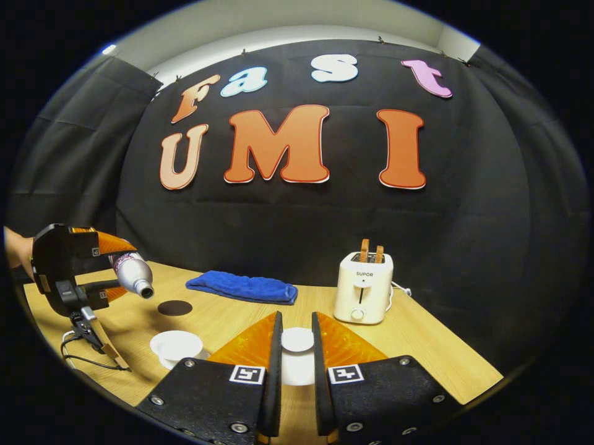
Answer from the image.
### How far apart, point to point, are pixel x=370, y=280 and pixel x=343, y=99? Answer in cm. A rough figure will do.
61 cm.

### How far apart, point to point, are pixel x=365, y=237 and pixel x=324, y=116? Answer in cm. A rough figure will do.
44 cm.

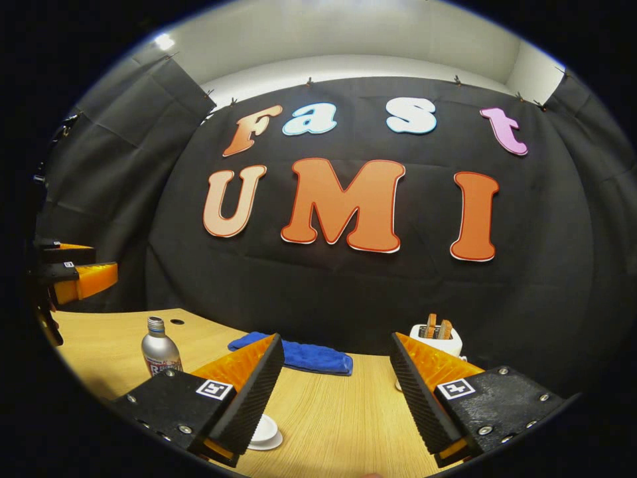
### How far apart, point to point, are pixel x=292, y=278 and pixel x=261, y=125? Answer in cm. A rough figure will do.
76 cm.

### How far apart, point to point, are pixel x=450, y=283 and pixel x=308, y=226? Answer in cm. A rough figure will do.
44 cm.

